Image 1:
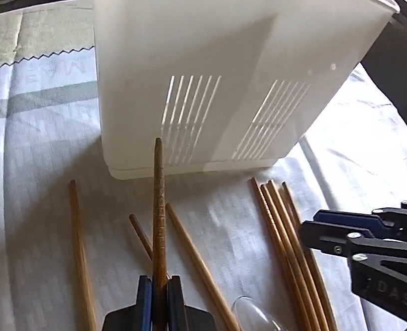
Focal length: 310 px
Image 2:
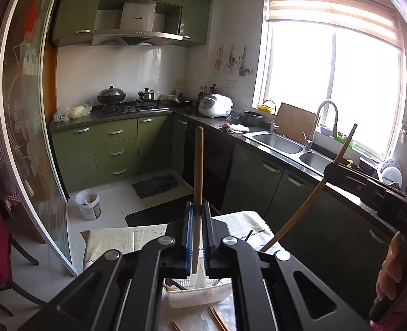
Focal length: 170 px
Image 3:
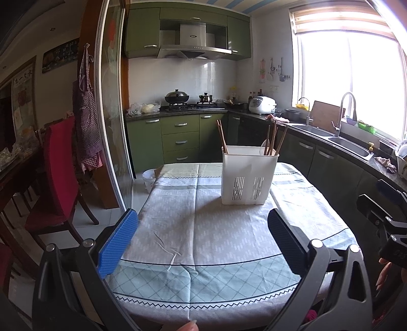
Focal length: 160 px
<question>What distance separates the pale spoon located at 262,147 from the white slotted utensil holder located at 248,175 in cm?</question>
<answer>9.5 centimeters</answer>
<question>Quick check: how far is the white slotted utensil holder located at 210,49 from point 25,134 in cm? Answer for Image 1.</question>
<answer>16.7 centimeters</answer>
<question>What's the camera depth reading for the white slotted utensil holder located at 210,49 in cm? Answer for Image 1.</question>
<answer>12.5 centimeters</answer>
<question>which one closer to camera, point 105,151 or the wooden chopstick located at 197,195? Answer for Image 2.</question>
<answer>the wooden chopstick located at 197,195</answer>
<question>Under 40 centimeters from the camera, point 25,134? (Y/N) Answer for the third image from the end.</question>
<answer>Y</answer>
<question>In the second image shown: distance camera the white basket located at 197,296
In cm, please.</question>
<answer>24.8 centimeters</answer>
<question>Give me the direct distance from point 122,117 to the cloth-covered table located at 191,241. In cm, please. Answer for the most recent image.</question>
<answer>158.2 centimeters</answer>
